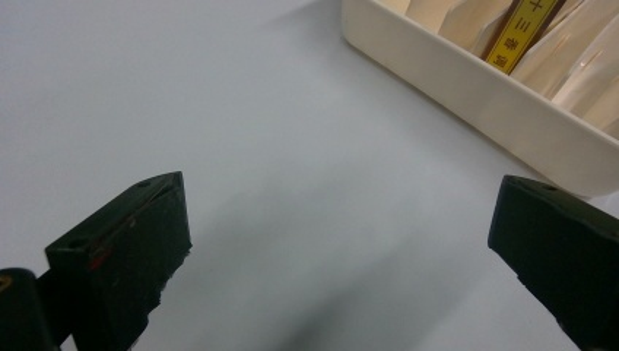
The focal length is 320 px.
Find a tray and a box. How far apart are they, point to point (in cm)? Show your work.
Tray: pixel (467, 88), depth ≈ 19.3 cm
Box: pixel (520, 34), depth ≈ 18.1 cm
Offset across the image ≈ 3.7 cm
Depth offset = 19.3 − 18.1 = 1.2 cm
Distance = √(offset across the image² + depth offset²) = √(3.7² + 1.2²) = 3.9 cm
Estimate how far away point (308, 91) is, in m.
0.233
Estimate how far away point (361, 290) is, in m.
0.160
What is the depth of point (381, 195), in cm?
18.9
